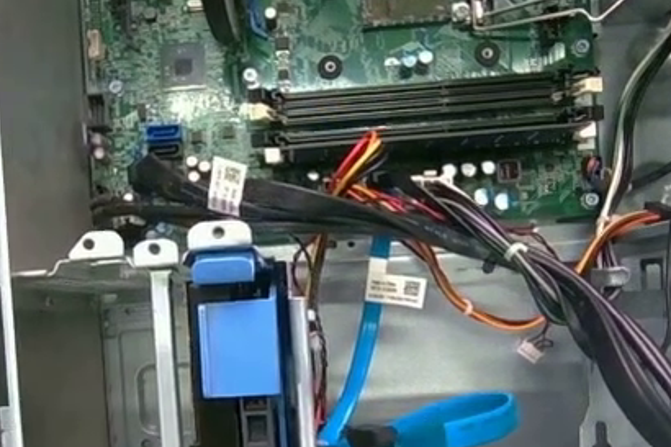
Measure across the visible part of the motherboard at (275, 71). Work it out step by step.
Physical span ≈ 24.1 cm
Edges: (85, 71), (594, 71)
Apparent span = 594 − 85 = 509 px
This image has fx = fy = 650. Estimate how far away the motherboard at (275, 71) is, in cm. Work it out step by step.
Distance from the camera = focal length × physical span ÷ apparent span = 650 × 24.1 ÷ 509 = 30.8 cm
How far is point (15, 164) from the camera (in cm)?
21.9
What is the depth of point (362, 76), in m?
0.312
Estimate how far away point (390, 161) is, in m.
0.305
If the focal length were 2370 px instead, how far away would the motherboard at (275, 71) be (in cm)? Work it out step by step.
Distance from the camera = focal length × physical span ÷ apparent span = 2370 × 24.1 ÷ 509 = 112.2 cm
